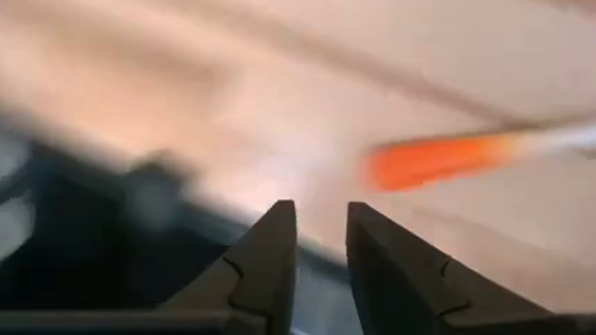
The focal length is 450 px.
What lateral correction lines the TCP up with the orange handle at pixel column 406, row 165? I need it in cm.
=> Right by 4.3cm.
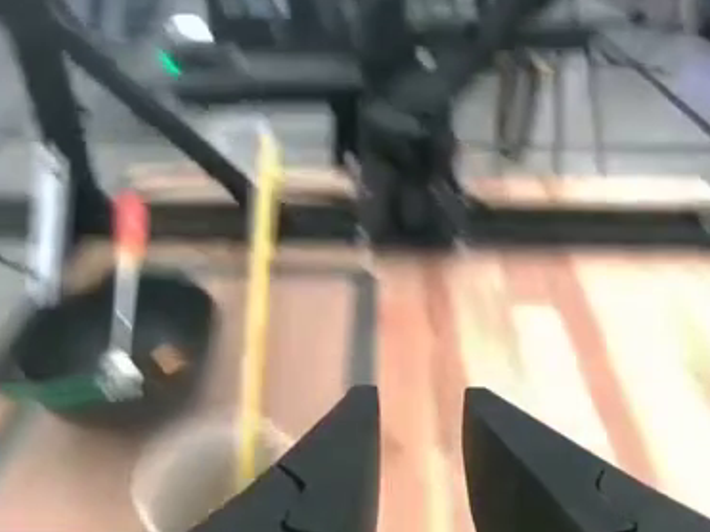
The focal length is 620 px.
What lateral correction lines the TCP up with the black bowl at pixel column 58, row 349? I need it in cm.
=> Left by 24.9cm.
